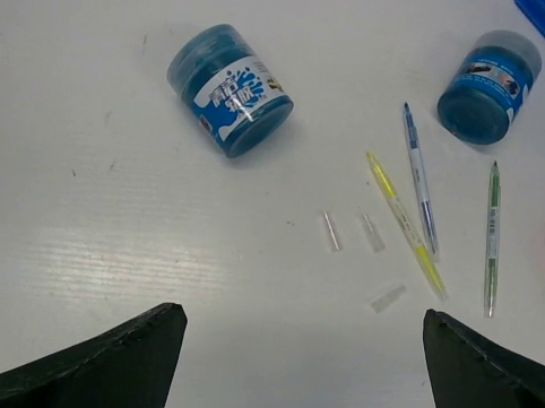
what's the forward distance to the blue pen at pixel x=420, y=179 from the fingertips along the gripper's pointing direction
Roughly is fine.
Still 23 cm.
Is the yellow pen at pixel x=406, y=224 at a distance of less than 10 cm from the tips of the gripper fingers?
no
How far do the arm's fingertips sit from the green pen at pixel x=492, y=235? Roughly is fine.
Close to 31 cm.
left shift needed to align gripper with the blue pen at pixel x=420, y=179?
no
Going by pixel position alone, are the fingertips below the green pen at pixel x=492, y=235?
Yes.
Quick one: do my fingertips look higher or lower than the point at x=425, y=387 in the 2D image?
In the 2D image, the fingertips appear higher than the point at x=425, y=387.
